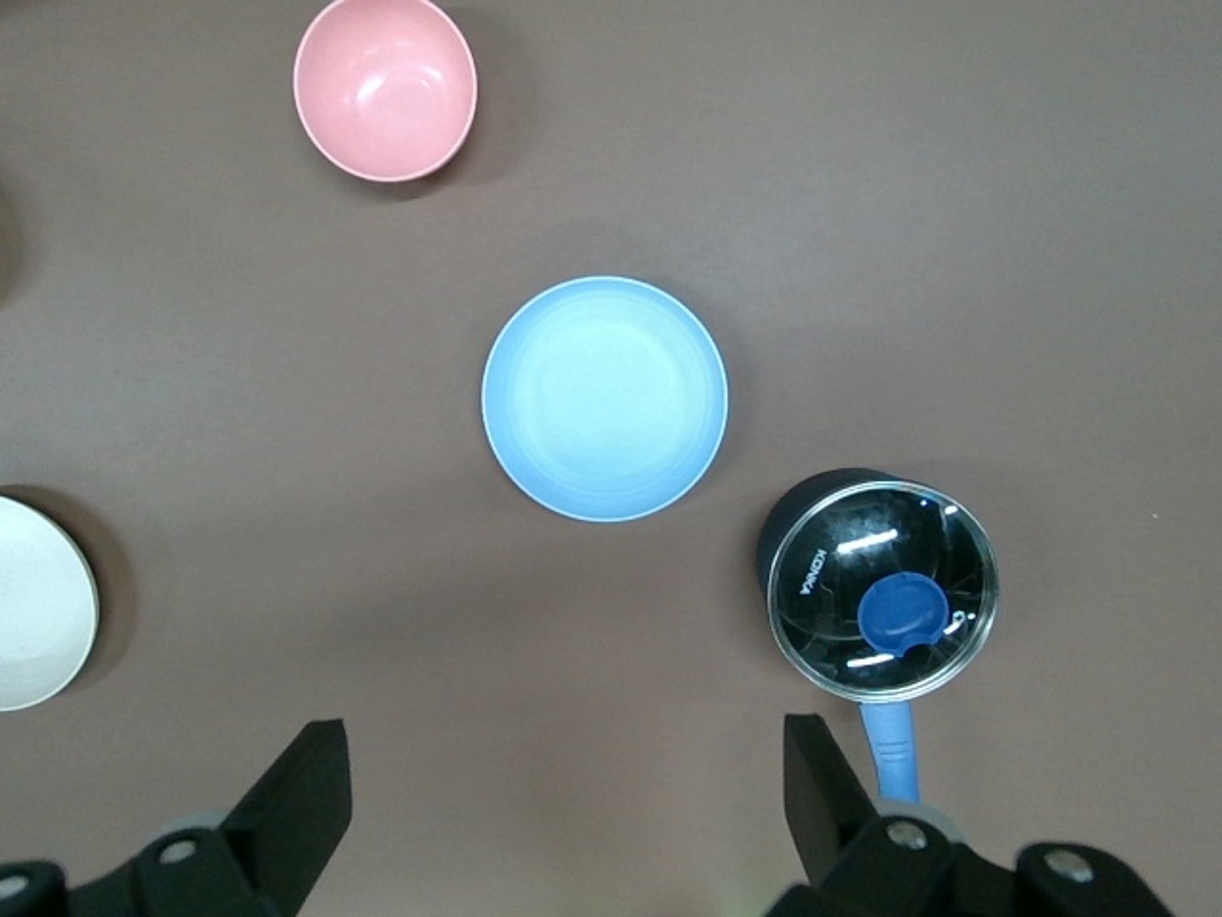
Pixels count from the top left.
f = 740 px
### width of the blue plate @ [604, 398]? Report lengths in cm.
20.2

